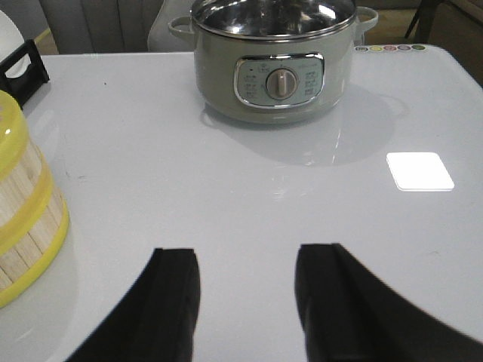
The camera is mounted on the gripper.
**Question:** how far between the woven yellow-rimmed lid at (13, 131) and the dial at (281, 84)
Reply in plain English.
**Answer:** Best guess: 30.5 cm.

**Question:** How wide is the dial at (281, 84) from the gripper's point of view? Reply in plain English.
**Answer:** Somewhere near 4.0 cm.

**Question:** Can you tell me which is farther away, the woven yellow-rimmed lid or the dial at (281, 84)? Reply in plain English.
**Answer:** The dial, by depth.

